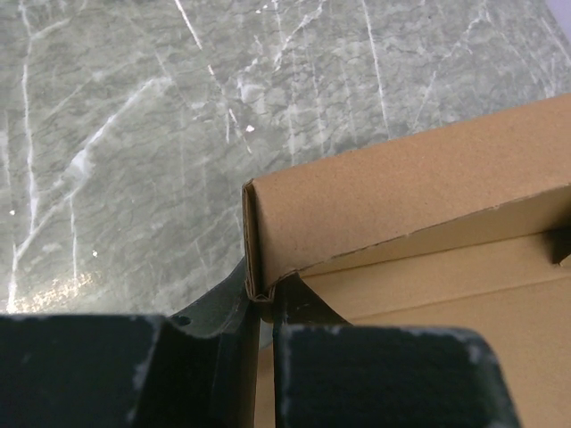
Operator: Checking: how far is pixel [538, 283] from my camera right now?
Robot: ~22.3 cm
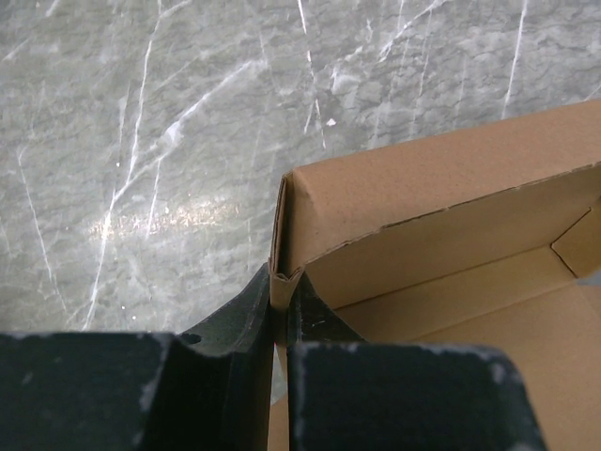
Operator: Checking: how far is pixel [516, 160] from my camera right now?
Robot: ~10.6 cm
